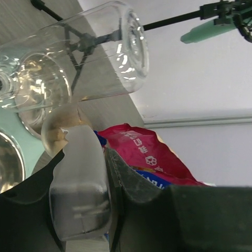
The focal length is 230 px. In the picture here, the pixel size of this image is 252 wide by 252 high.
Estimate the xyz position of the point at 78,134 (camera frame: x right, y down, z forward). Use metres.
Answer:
(-0.030, 0.006, 0.144)

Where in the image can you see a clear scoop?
[78, 183]

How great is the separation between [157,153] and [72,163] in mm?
372

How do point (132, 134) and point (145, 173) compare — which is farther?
point (132, 134)

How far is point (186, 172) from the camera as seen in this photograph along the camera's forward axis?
433 millimetres

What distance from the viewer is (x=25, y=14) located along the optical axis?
361 mm

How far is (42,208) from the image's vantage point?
6.2 centimetres

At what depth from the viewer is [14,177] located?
26.3 centimetres

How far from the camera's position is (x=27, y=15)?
365mm

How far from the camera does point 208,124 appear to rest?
98.7 centimetres

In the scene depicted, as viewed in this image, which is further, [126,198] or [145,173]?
[145,173]

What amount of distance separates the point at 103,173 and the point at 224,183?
0.871 metres

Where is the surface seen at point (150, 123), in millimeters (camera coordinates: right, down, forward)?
(104, -13, 1057)

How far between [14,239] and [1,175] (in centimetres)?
25.1

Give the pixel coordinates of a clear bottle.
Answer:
[73, 58]

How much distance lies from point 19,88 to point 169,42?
0.552 meters

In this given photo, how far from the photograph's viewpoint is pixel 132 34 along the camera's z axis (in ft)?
0.519

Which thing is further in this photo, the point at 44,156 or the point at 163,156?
the point at 163,156

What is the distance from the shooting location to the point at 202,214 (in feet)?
0.111
